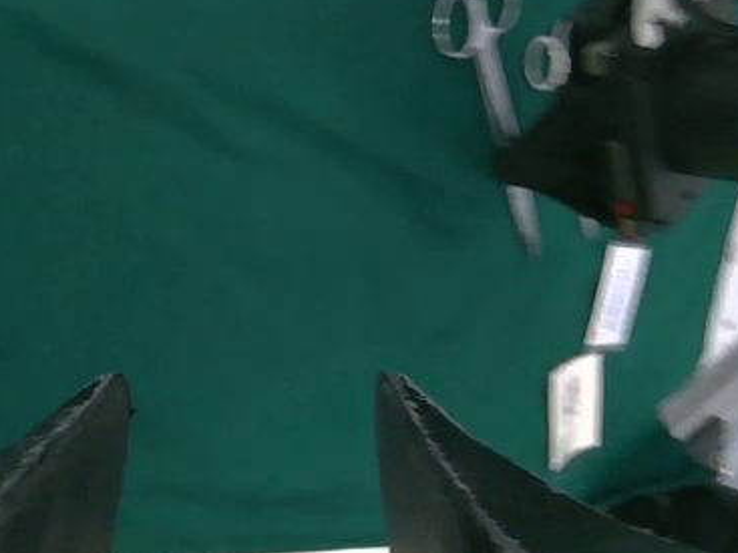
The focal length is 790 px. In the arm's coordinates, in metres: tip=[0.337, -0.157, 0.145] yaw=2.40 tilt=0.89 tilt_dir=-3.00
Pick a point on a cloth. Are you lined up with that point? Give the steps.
Cloth: pixel (196, 175)
Where the gripper would land if lowered vertically: (9, 264)
Gap right in the picture: about 0.070 m
Gap up in the picture: about 0.024 m
Picture right, in the arm's axes = (cos(yaw), sin(yaw)) = (cos(2.40), sin(2.40)) = (-0.737, 0.675)
Picture up, in the arm's axes = (-sin(yaw), cos(yaw)) = (-0.675, -0.737)
Move = gap right * picture right + gap up * picture up = 0.070 * (-0.737, 0.675) + 0.024 * (-0.675, -0.737) = (-0.068, 0.030) m
Target = tip + move = (0.337, -0.157) + (-0.068, 0.030) = (0.269, -0.127) m
Length of the move = sqrt((-0.068)^2 + 0.030^2) = 0.074 m
Lined up (within 0.02 m)? 0.074 >= 0.02, so no
